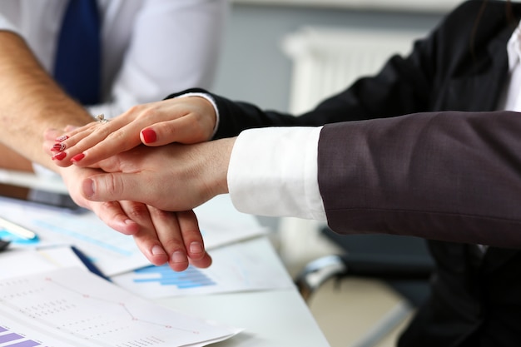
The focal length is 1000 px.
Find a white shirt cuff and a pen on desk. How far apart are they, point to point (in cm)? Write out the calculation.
White shirt cuff: pixel (276, 172), depth: about 114.3 cm
Pen on desk: pixel (88, 263), depth: about 124.7 cm
Gap across the image: about 26.0 cm
Depth gap = 124.7 - 114.3 = 10.4 cm
Total distance = sqrt(gap across the image^2 + depth gap^2) = sqrt(26.0^2 + 10.4^2) = 28.0 cm
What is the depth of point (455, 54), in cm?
156.7
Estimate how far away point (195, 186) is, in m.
1.197
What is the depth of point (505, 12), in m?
1.530
